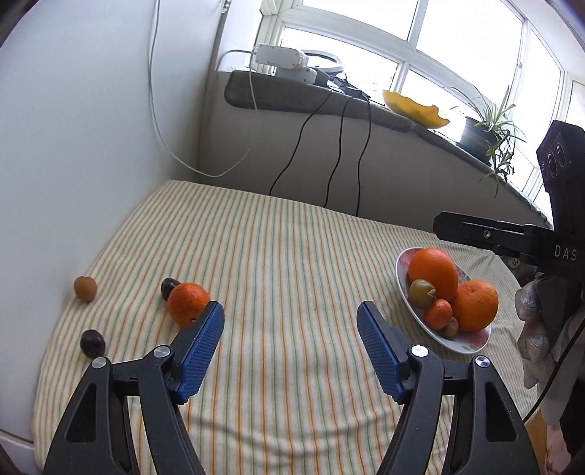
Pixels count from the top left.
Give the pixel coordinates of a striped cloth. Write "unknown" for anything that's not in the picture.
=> (288, 257)
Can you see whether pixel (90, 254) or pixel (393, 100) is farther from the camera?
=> pixel (393, 100)
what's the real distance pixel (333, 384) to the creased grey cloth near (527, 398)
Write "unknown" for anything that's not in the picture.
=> unknown
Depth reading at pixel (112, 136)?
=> ~0.188 meters
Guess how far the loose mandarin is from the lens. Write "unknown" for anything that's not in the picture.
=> ~0.168 meters
